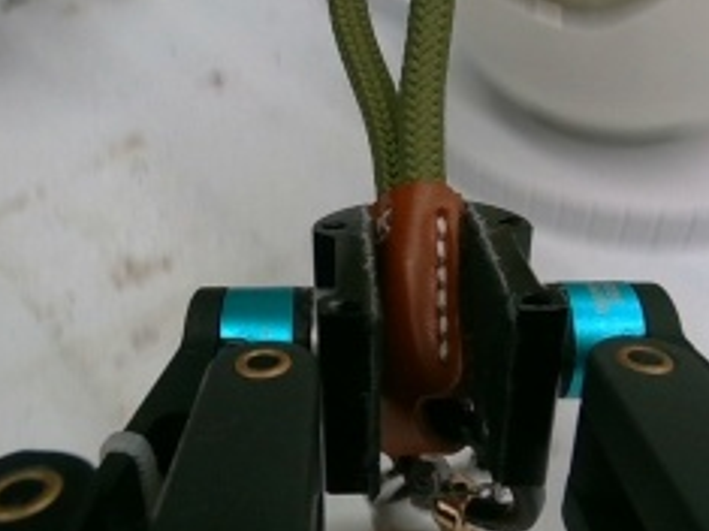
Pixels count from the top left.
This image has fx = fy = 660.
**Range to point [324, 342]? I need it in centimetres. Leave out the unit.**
8.8

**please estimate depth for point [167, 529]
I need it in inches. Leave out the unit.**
2.1

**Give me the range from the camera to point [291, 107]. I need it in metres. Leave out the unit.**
0.284

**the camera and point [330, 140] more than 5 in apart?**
yep

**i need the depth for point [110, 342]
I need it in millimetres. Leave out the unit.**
207

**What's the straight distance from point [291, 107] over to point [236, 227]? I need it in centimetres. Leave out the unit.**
7.4

